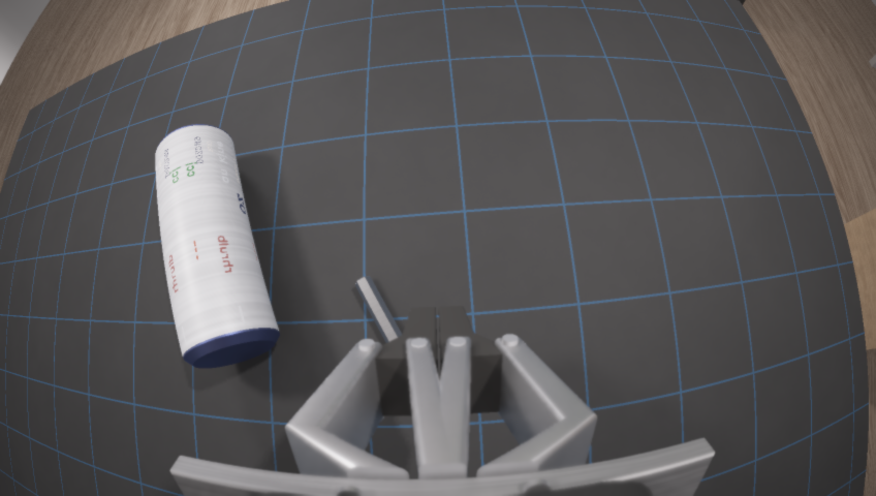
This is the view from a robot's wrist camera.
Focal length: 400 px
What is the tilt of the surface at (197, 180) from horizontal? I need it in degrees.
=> 31
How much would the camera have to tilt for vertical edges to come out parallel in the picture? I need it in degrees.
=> 73
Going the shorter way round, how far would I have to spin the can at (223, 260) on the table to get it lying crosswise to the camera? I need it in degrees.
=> 67
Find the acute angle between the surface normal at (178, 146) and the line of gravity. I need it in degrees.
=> 9
